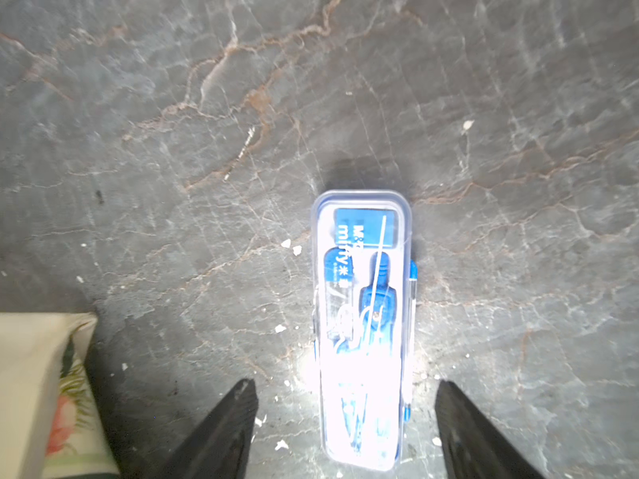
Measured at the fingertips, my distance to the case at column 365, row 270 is 55 millimeters.
